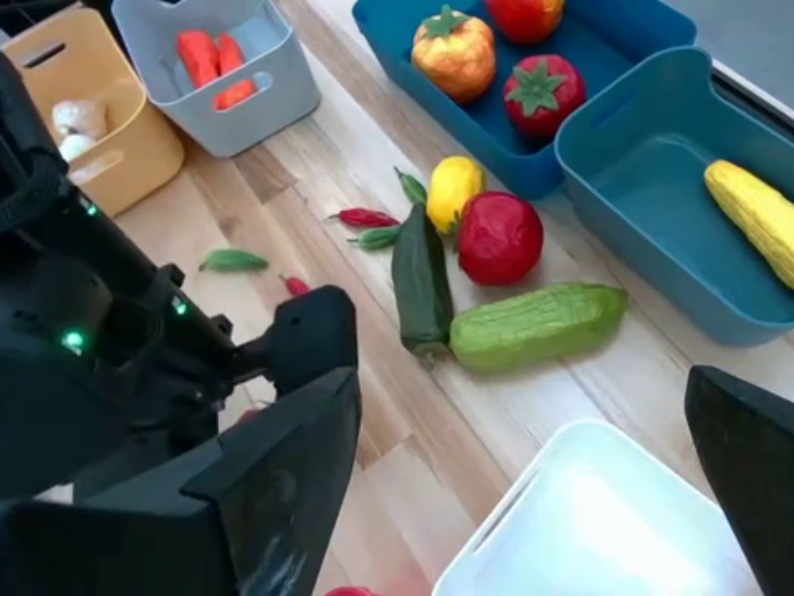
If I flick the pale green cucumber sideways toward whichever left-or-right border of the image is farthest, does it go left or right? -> Left
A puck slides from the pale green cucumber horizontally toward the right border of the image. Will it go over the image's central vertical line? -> No
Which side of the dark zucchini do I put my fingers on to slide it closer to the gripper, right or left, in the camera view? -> Left
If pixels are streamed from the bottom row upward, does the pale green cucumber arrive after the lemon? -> No
